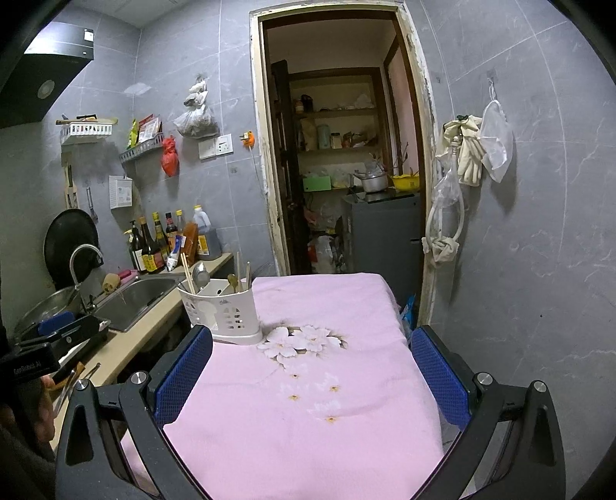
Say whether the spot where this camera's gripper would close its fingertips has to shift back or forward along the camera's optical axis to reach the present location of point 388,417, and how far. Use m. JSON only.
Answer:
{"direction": "forward", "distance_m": 0.148}

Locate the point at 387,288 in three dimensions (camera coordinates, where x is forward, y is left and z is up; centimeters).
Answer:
(67.2, -22.9, -8.4)

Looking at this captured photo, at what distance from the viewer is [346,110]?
189.2cm

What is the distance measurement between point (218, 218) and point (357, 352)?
88.6 cm

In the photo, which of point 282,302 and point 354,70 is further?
point 354,70

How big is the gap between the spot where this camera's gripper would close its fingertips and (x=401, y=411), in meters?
0.279

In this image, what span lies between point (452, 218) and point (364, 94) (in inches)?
66.15

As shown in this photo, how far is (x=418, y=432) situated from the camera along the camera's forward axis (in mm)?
239

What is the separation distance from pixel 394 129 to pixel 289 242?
1.502 meters

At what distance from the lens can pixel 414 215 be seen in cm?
132.8

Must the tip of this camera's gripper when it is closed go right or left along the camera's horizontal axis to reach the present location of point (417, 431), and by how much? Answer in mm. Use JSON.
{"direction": "right", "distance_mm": 150}

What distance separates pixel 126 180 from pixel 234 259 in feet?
2.338

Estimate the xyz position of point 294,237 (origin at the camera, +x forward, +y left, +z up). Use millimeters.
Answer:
(1835, 118, 171)

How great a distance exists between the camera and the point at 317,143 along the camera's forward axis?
206.3 centimetres

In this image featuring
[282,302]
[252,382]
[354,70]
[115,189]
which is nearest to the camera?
[252,382]

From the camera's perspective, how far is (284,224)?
3.625 feet

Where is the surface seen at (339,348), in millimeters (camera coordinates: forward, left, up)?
(446, -59, -176)

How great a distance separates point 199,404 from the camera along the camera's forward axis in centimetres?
31.9

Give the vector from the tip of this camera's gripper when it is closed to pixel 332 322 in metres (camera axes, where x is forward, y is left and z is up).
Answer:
(0.404, -0.051, -0.107)

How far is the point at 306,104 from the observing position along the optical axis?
191.0cm

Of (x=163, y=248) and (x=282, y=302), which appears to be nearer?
(x=282, y=302)

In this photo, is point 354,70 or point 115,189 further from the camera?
point 354,70

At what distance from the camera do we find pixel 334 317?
0.550 meters

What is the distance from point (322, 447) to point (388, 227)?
1.273 m

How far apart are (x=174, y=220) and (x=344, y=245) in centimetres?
125.6

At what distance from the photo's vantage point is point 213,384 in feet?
1.207

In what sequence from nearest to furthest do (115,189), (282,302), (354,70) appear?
(282,302) → (115,189) → (354,70)
